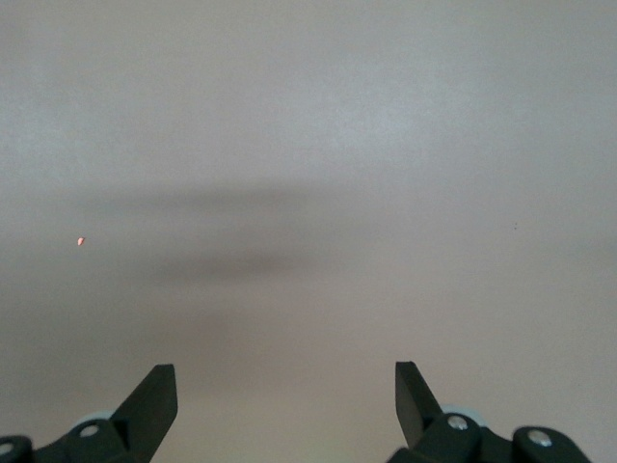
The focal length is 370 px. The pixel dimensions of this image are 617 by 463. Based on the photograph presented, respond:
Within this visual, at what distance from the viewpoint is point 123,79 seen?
0.509 meters

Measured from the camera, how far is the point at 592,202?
541 millimetres

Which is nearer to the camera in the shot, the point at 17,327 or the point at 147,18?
the point at 147,18

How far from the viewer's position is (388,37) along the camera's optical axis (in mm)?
496

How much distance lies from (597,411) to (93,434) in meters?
0.781

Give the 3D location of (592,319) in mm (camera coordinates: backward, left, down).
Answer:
(-581, -443, 136)

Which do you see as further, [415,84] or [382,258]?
[382,258]

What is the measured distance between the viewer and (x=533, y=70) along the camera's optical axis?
1.653 ft

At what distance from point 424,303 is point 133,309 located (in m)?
0.454

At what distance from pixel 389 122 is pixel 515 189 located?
20.8cm

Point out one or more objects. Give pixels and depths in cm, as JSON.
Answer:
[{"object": "tiny orange crumb", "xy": [79, 241], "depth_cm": 55.8}]

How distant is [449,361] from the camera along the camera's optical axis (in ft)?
1.959

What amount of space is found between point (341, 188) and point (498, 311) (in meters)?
0.313

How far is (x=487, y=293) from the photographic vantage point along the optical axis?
572mm

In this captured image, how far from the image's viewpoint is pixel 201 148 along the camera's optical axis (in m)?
0.528

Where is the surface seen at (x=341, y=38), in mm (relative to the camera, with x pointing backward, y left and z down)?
(-497, -41, -261)

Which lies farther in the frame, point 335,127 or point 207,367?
point 207,367

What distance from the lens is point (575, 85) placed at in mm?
507
